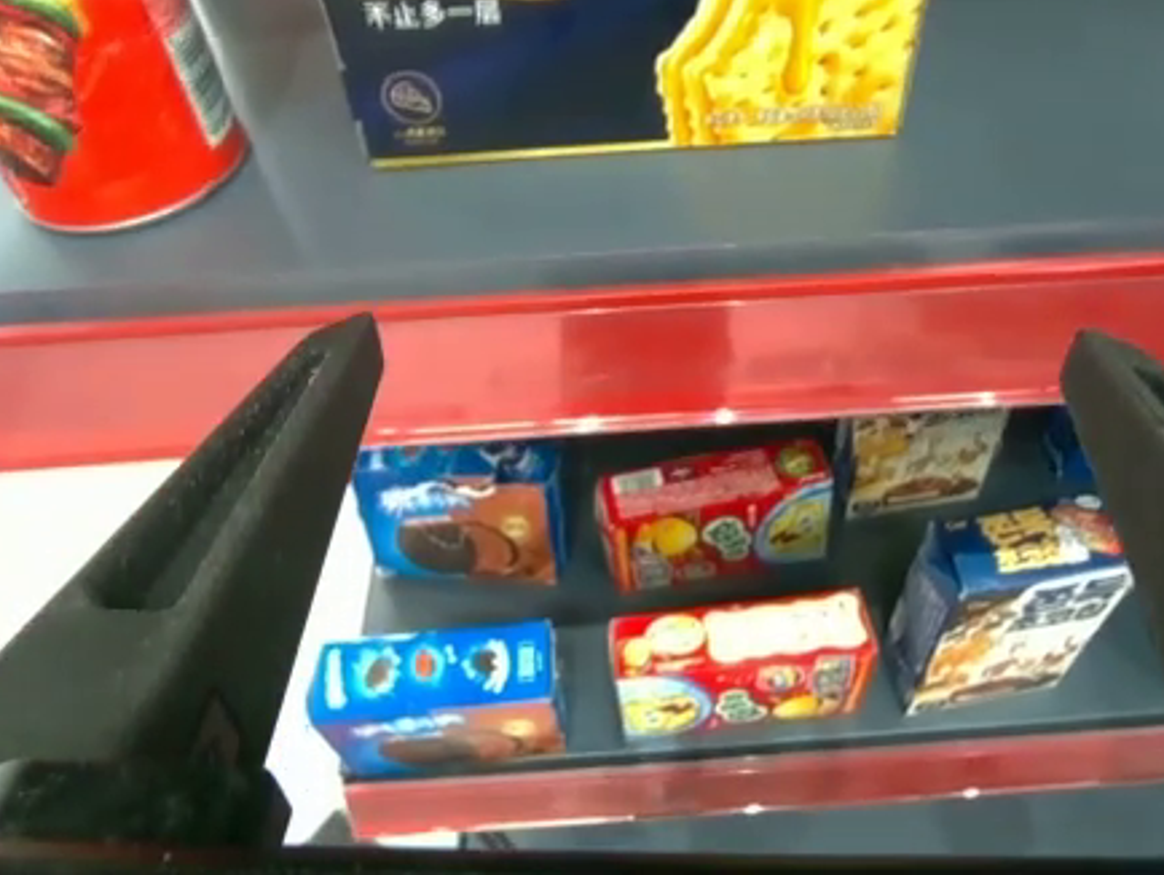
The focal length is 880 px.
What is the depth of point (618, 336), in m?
0.223
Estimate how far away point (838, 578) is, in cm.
59.0
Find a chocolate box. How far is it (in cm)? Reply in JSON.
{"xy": [725, 664], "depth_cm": 46.9}
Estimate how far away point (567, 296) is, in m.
0.221
